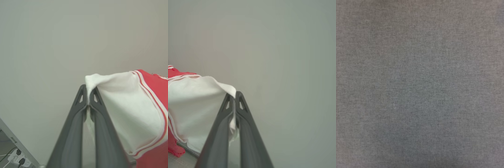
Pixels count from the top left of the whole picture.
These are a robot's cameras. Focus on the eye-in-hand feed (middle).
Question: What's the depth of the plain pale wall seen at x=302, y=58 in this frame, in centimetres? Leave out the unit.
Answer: 32.2

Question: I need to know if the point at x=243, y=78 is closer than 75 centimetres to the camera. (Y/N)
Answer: Y

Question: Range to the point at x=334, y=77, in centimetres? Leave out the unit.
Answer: 32.7

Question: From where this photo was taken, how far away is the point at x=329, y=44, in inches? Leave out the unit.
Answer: 12.2

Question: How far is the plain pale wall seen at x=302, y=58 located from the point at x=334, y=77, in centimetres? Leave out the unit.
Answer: 9.2

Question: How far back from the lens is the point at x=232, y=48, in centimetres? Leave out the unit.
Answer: 31.6

